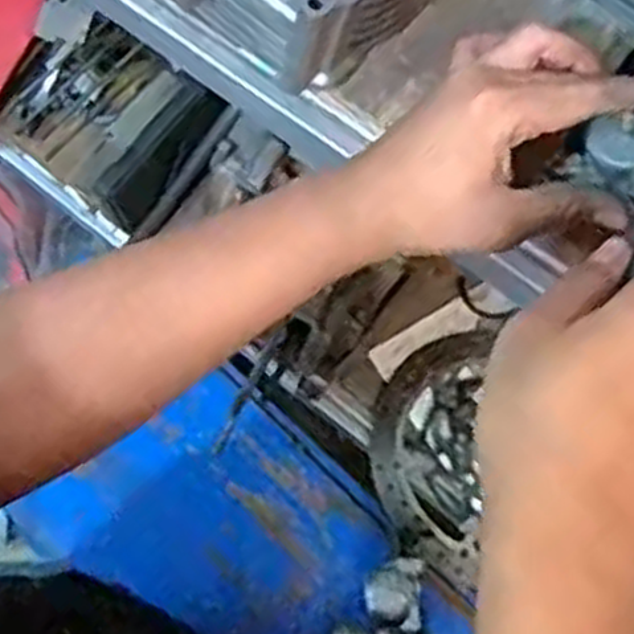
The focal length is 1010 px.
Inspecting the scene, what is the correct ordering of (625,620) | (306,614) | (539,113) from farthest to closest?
1. (306,614)
2. (539,113)
3. (625,620)

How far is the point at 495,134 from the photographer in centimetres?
46.0

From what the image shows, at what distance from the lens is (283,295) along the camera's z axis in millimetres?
472

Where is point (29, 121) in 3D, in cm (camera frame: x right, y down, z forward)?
(-31.9, -21.7, 107.9)

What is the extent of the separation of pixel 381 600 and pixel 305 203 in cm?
61.8

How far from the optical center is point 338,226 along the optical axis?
1.536ft

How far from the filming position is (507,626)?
0.387 meters

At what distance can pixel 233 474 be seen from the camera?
3.505 ft

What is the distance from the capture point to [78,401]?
1.453 feet

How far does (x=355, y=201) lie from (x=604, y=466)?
162 mm

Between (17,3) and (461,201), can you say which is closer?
(461,201)

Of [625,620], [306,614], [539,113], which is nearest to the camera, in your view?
[625,620]

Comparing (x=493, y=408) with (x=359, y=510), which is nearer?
(x=493, y=408)

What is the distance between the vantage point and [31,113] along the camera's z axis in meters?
1.077

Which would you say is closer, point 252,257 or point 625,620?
point 625,620

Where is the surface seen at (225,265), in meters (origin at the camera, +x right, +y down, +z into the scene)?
(-0.043, -0.024, 0.466)

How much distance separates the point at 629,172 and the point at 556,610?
196 mm

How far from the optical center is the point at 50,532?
1.016 metres

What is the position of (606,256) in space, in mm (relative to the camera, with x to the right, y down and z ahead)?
(117, -26, 428)

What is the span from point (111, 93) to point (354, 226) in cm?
68.2

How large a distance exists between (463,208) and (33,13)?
2.377 feet

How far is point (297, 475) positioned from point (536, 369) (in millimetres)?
712

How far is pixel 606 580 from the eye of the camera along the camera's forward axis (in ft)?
1.250
